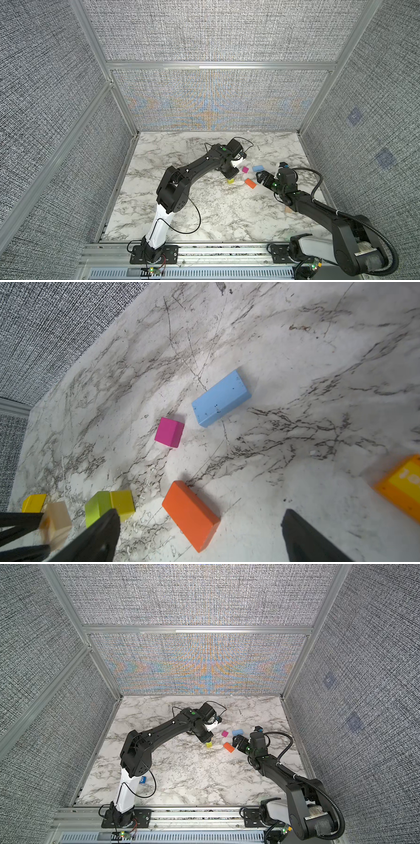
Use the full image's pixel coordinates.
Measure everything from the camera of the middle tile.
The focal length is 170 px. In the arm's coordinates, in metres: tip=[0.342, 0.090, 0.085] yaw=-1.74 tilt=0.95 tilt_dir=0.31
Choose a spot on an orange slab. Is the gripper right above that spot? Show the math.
Orange slab: at (190, 515)
Where the gripper would land: (243, 506)
Offset right in the image ≈ -0.048 m
Offset up in the image ≈ -0.007 m
Image right, in the arm's axes = (cos(yaw), sin(yaw)) = (cos(-1.74), sin(-1.74)) = (-0.168, -0.986)
Image up, in the arm's axes = (-sin(yaw), cos(yaw)) = (0.986, -0.168)
Move = offset right · image right + offset up · image up = -0.048 · (-0.168, -0.986) + (-0.007) · (0.986, -0.168) = (0.001, 0.049) m
New position = tip + move = (0.342, 0.090) + (0.001, 0.049) = (0.343, 0.139) m
Length of the move = √(0.001² + 0.049²) = 0.049 m
Lined up (within 0.02 m)? 0.049 ≥ 0.02, so no
